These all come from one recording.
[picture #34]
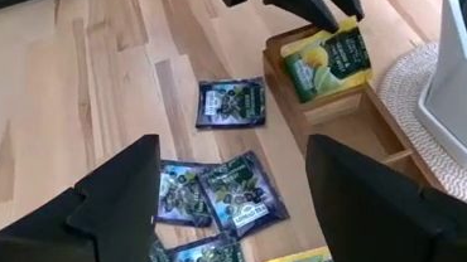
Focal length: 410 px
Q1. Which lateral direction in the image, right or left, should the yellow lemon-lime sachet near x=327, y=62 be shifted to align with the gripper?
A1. Left.

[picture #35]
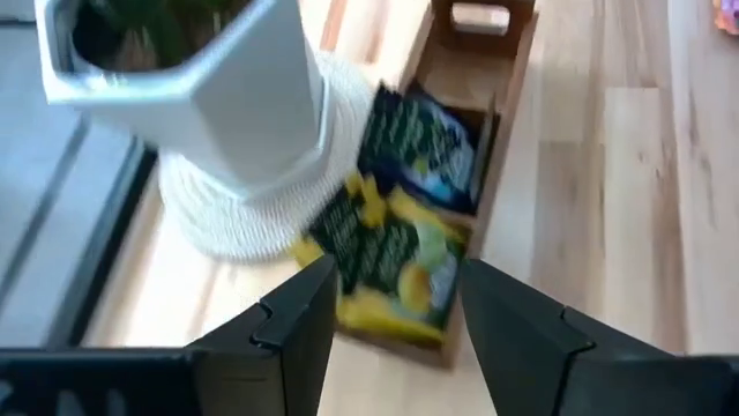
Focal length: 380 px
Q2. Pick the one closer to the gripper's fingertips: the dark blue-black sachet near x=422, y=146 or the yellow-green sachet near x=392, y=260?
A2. The yellow-green sachet.

